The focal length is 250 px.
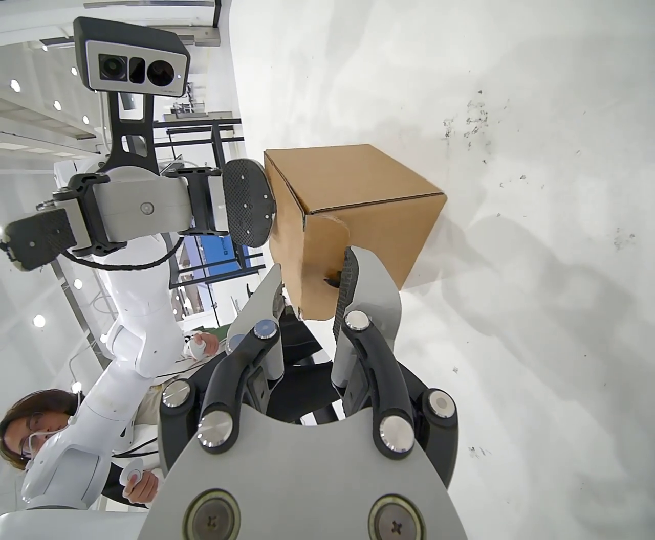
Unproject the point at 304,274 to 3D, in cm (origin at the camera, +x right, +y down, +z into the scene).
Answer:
(-0.5, 0.7, 13.7)

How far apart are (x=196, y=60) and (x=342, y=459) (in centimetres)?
507.1

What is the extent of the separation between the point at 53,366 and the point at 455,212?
501.2 cm

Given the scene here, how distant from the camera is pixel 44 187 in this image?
3.501 meters

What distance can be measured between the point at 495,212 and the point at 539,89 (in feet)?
0.161

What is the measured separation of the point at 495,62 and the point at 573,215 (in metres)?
0.068

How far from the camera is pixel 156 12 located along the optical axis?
8.978 feet

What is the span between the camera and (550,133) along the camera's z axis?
81mm

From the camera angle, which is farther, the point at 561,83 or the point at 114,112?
the point at 114,112

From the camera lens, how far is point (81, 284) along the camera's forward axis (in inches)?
157.19

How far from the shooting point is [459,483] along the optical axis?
16.3 cm

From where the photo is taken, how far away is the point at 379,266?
0.106 meters

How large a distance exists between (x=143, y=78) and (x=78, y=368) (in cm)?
517.5

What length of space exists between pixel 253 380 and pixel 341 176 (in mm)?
111

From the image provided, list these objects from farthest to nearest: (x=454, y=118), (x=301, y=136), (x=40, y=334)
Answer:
(x=40, y=334) > (x=301, y=136) > (x=454, y=118)

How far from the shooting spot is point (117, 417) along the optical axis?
16.89 inches

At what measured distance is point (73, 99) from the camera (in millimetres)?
3704

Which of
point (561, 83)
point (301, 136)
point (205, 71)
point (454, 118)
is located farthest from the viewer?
point (205, 71)

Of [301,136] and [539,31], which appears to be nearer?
[539,31]

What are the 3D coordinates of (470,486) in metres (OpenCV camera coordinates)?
(0.108, 0.151, 0.153)

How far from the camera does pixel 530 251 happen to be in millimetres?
97

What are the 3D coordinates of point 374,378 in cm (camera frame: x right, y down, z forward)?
(1.7, 3.3, 6.8)

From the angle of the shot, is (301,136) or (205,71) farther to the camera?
(205,71)
